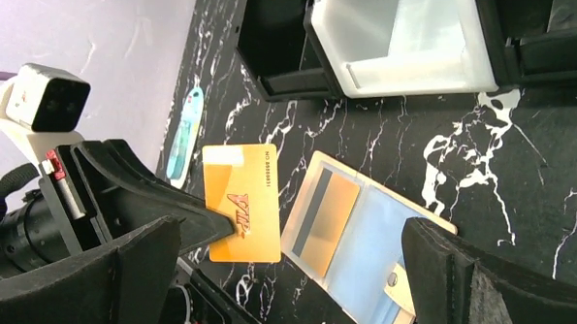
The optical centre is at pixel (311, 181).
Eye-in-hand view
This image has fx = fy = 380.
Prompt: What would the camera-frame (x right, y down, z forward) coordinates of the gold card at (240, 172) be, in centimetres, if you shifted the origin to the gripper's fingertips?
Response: -4.2, -2.3, 11.9

